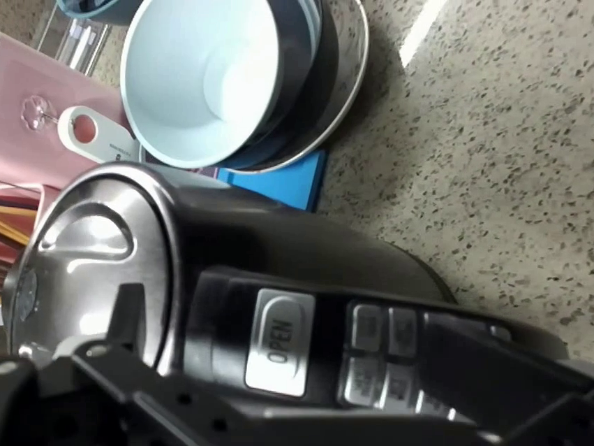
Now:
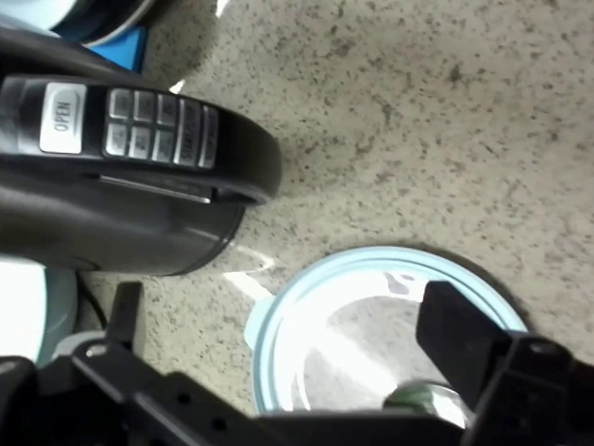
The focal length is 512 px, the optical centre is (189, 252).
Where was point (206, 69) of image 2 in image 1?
[404, 202]
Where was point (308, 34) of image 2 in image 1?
[555, 166]
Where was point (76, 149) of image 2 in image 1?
[297, 391]
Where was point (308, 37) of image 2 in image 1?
[555, 169]
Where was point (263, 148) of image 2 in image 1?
hidden
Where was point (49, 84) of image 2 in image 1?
[262, 290]
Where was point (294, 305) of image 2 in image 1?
out of view
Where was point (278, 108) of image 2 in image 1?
[513, 258]
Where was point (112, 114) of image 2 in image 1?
[355, 344]
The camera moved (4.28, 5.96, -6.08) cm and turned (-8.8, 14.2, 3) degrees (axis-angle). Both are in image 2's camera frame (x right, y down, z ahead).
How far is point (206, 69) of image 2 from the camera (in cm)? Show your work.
Match in image 1: (404, 202)
Lens distortion: small
With the camera's turn undone = (404, 202) rotated by (8.8, -14.2, -3) degrees = (265, 119)
Disparity in x = 265 - 206 = 59 px
Pixels from centre = 265 - 189 = 76 px
Depth = (focal length * move right - pixels from centre * move ahead) / disparity = (512 * 4.28 - 76 * (-6.08)) / 59 = (2191.36 - (-462.08)) / 59 = 2653.44 / 59 = 45.0 cm
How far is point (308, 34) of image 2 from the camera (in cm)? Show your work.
Match in image 1: (555, 166)
Lens distortion: small
With the camera's turn undone = (555, 166) rotated by (8.8, -14.2, -3) degrees = (392, 84)
Disparity in x = 392 - 308 = 84 px
Pixels from centre = 392 - 189 = 203 px
Depth = (focal length * move right - pixels from centre * move ahead) / disparity = (512 * 4.28 - 203 * (-6.08)) / 84 = (2191.36 - (-1234.24)) / 84 = 3425.6 / 84 = 40.8 cm
